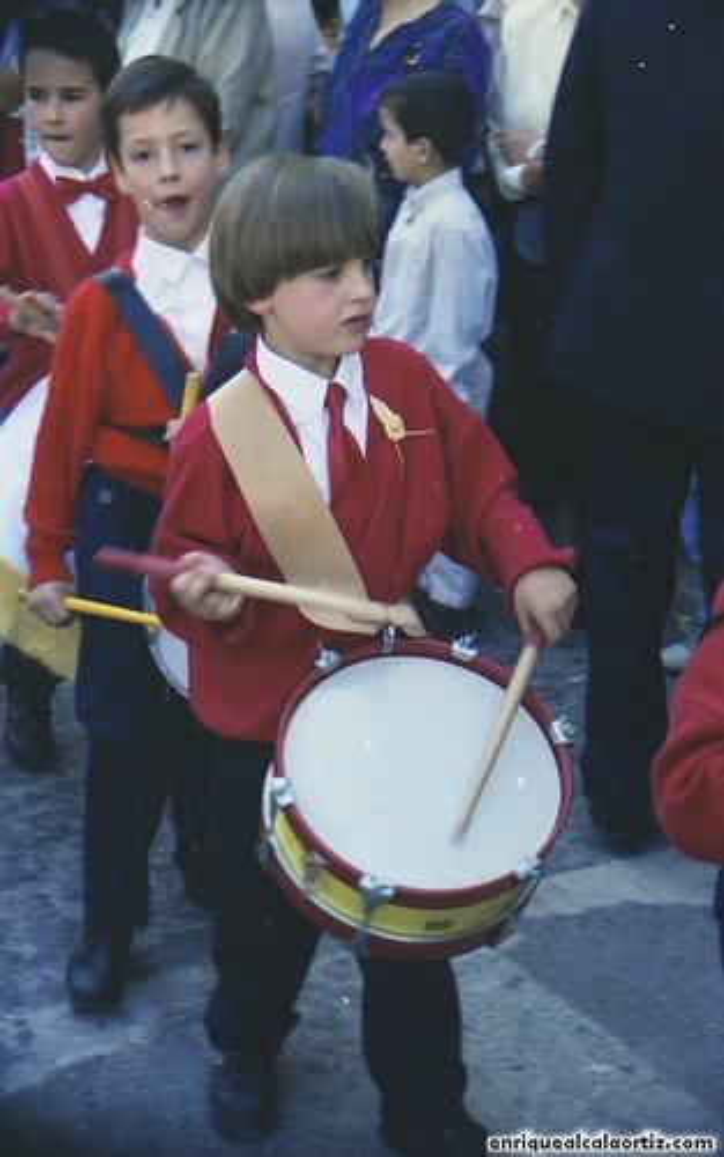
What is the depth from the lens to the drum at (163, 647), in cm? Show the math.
Opposite edges: (145, 580), (186, 698)
Physical size across the view ≈ 21.6 cm
Apparent size = sqrt((186 - 145)^2 + (698 - 580)^2) = 125 px
Focal length ≈ 2150 px
Depth = focal length * physical size / apparent size = 2150 * 21.6 / 125 = 371.5 cm
